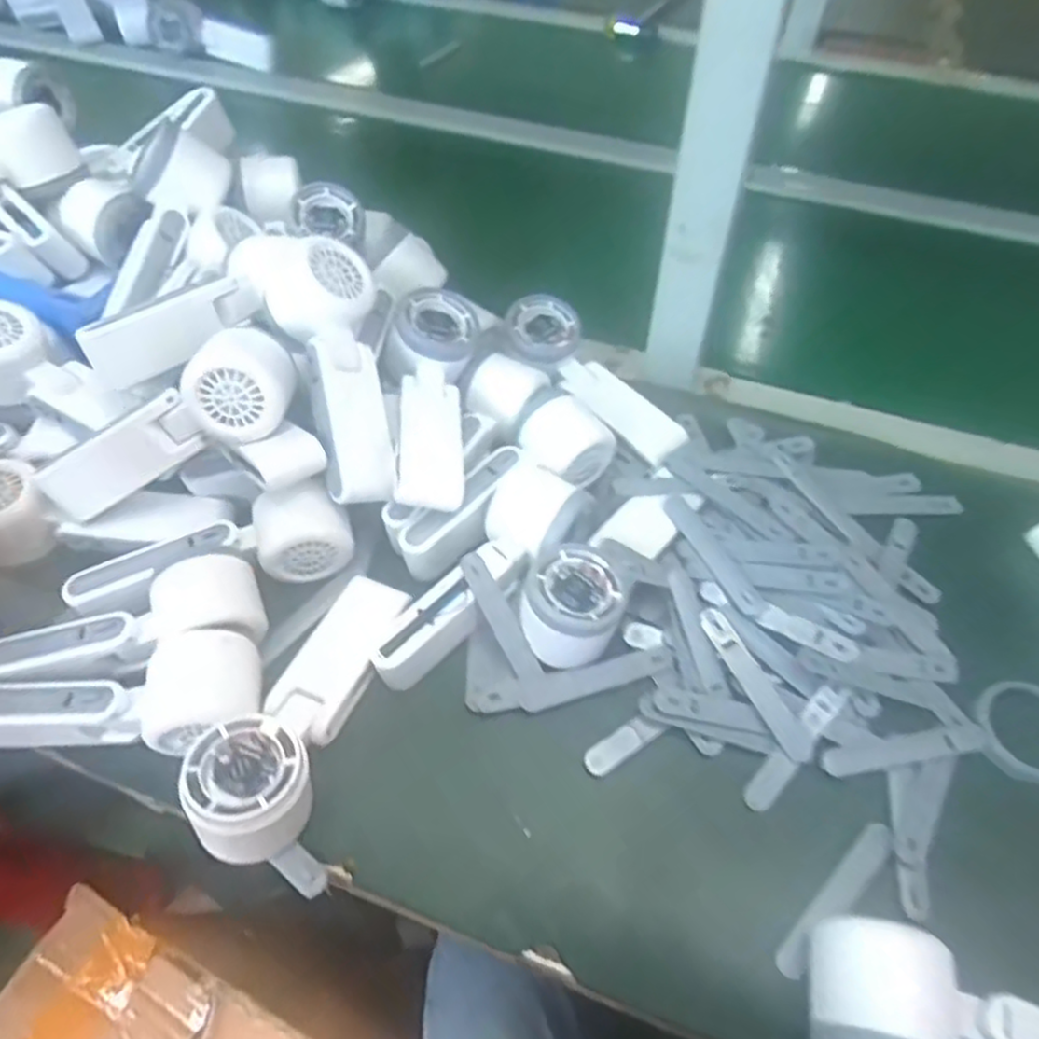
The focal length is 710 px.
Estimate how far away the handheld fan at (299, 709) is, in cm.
38.8
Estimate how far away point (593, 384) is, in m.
0.519
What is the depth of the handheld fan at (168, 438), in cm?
44.5
